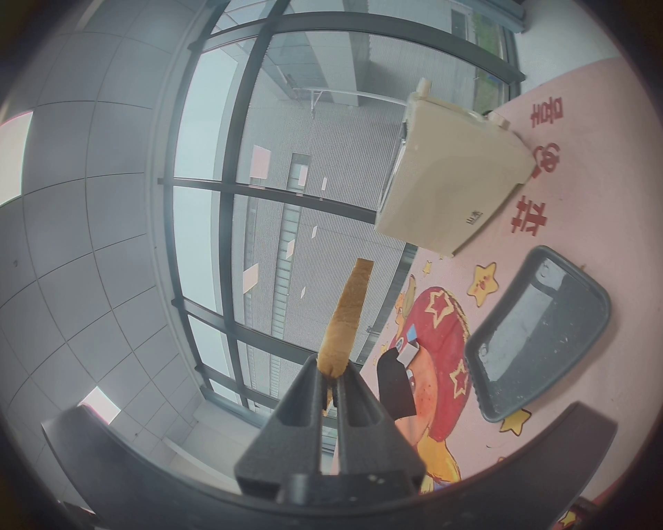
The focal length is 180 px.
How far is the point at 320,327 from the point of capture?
163.3 centimetres

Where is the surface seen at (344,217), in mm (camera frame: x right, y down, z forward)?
(93, -331, 1222)

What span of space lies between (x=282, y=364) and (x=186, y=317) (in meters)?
1.495

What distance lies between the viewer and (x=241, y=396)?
2.490 m

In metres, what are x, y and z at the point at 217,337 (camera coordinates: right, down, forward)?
(-1.477, 0.944, 2.000)

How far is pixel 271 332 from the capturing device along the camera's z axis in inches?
71.12

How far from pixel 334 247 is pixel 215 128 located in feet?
4.548

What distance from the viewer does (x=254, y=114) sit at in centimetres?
102.3

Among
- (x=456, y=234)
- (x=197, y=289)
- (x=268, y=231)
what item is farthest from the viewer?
(x=197, y=289)

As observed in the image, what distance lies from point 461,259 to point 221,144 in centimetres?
166.8

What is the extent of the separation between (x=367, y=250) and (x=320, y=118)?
0.980m

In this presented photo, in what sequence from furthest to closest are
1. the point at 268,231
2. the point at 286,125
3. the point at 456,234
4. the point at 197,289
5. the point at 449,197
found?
the point at 197,289
the point at 268,231
the point at 286,125
the point at 456,234
the point at 449,197

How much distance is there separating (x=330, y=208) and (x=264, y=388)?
272.3cm

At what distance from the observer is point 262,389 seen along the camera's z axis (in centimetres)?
232.6

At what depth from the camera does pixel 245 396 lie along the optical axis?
2.389 metres

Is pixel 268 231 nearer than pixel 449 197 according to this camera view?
No

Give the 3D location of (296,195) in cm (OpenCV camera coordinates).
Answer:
(-22.7, -45.3, 112.2)

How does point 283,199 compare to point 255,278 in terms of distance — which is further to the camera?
point 255,278

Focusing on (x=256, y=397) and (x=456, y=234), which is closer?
(x=456, y=234)

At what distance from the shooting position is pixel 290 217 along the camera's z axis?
1.293 metres

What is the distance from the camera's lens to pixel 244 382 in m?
2.361

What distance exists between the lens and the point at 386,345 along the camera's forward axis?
1.737 ft

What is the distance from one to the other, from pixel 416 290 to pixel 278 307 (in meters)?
1.453
